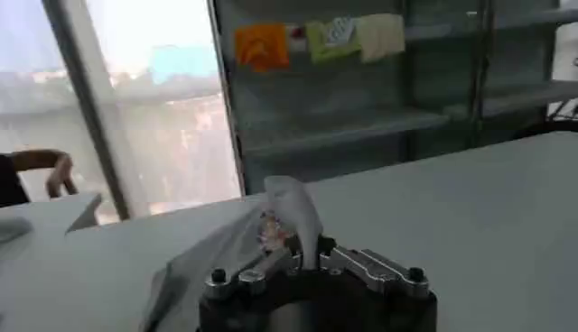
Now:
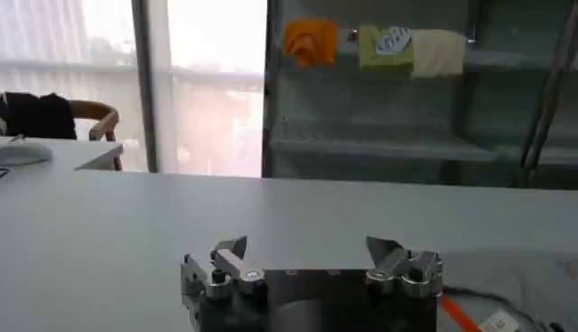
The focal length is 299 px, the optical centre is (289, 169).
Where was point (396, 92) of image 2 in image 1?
[346, 76]
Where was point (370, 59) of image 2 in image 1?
[322, 52]
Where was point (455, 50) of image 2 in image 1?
[395, 30]
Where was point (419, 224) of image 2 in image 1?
[418, 202]
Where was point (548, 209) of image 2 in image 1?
[511, 161]
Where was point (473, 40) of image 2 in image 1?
[404, 15]
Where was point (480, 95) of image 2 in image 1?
[422, 65]
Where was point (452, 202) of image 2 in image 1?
[435, 175]
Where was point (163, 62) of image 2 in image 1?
[104, 87]
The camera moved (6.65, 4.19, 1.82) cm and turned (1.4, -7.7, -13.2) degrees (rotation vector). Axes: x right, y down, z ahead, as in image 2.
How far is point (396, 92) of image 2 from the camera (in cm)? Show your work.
Match in image 1: (346, 76)
Lens distortion: small
Without the rotation = (346, 76) rotated by (-1.4, 7.7, 13.2) degrees = (408, 101)
Parallax in x = 408 - 396 = 12 px
Pixels from centre = 408 - 289 = 119 px
Depth = (focal length × move right - pixels from centre × move ahead) / parallax = (299 × 6.65 - 119 × 1.82) / 12 = (1988.35 - 216.58) / 12 = 1771.77 / 12 = 147.6 cm
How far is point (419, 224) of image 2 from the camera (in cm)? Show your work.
Match in image 1: (418, 202)
Lens distortion: small
Without the rotation = (418, 202) rotated by (-1.4, 7.7, 13.2) degrees = (456, 247)
Parallax in x = 456 - 419 = 37 px
Pixels from centre = 456 - 289 = 167 px
Depth = (focal length × move right - pixels from centre × move ahead) / parallax = (299 × 6.65 - 167 × 1.82) / 37 = (1988.35 - 303.94) / 37 = 1684.41 / 37 = 45.5 cm
